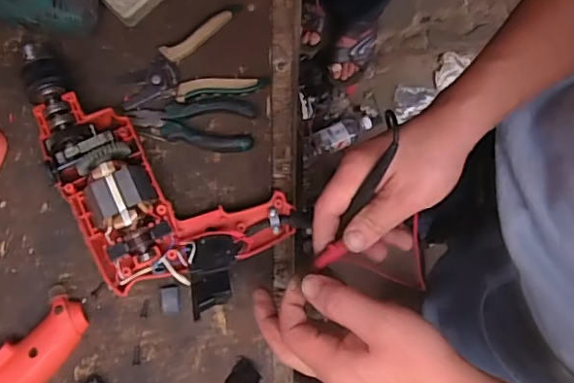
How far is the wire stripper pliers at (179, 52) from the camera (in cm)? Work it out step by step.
Opposite edges: (121, 99), (259, 78)
Actual size across the line of sight ≈ 14.5 cm
Size in the image = √((259 - 121)² + (99 - 78)²) = 140 px
Focal length ≈ 550 px
Distance = focal length · actual size / size in the image = 550 · 14.5 / 140 = 57.0 cm
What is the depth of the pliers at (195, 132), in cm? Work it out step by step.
Opposite edges: (128, 114), (249, 113)
Actual size across the line of sight ≈ 12.3 cm
Size in the image = √((249 - 128)² + (114 - 113)²) = 121 px
Distance = focal length · actual size / size in the image = 550 · 12.3 / 121 = 55.9 cm
